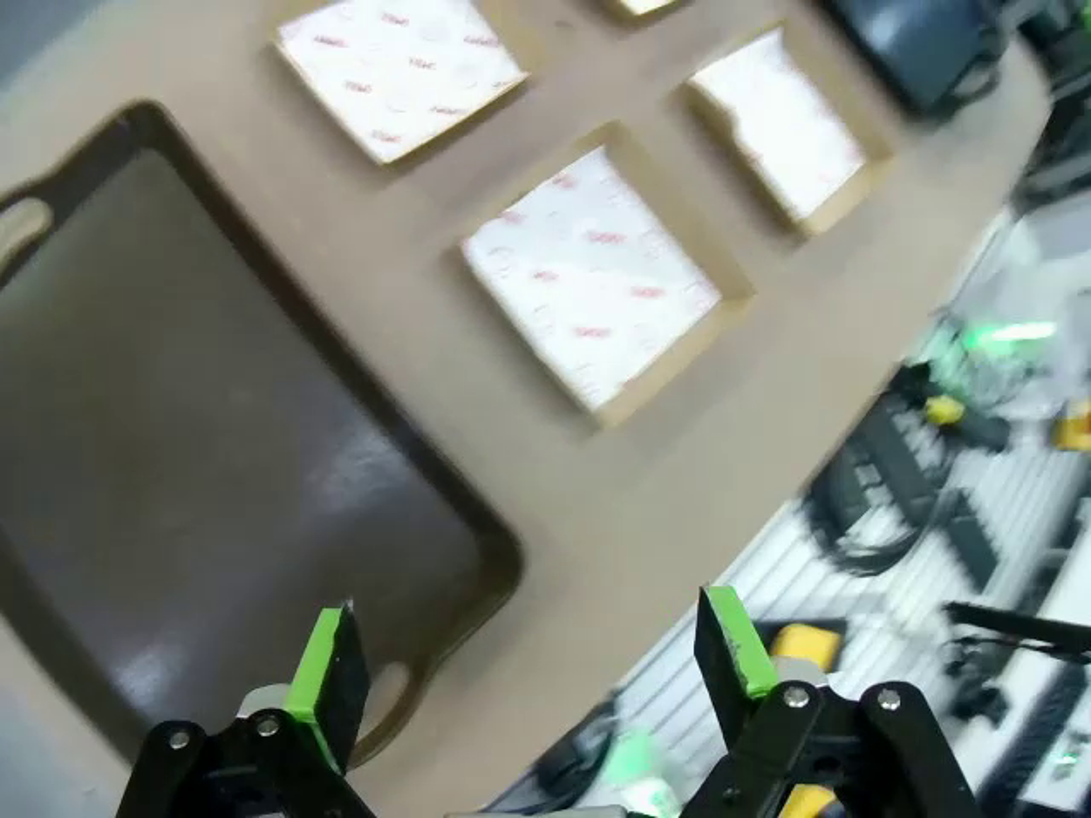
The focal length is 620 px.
I'm about to grab the box located at (607, 271). How wide is it in cm? Digits only.
15.5

In this picture, how far from the camera is the box located at (607, 271) in cm? Digits only.
37.9

What depth does the camera see the dark tray located at (213, 481) at in cm? Digits only.
31.9

